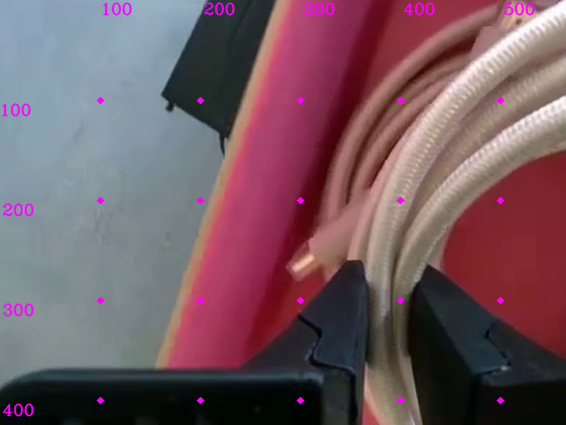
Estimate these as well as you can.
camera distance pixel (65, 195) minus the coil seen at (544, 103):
118.5 centimetres.
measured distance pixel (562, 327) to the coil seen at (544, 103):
8.7 centimetres.
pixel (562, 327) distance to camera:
13.5 centimetres.
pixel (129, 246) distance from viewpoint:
121.8 centimetres.
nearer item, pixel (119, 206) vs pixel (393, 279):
Pixel (393, 279).
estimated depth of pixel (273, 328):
16.4 centimetres.
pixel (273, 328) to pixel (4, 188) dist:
139.8 centimetres.
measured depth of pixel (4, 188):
133.4 centimetres.
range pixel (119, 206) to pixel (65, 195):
16.9 centimetres.
